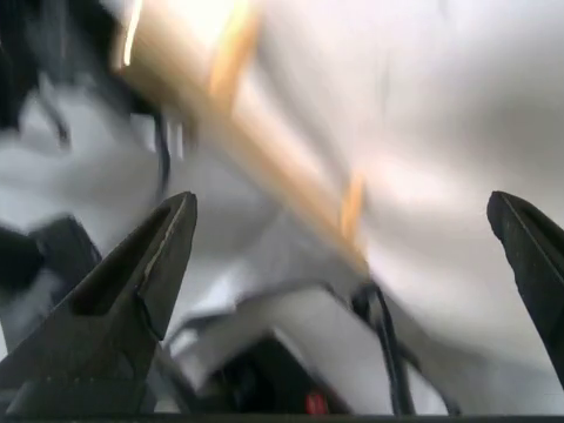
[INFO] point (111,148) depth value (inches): 26.7
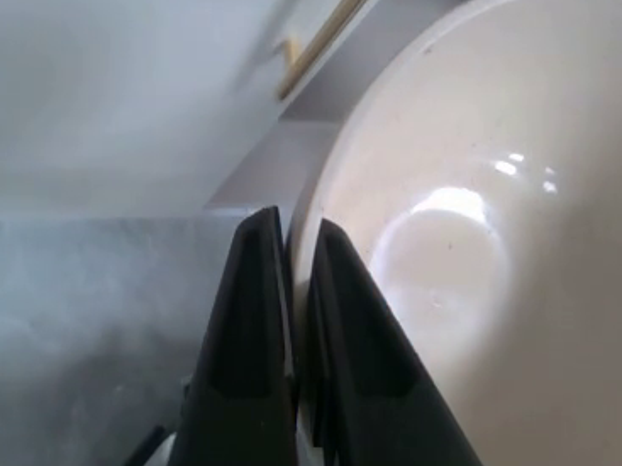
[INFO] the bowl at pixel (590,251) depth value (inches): 6.9
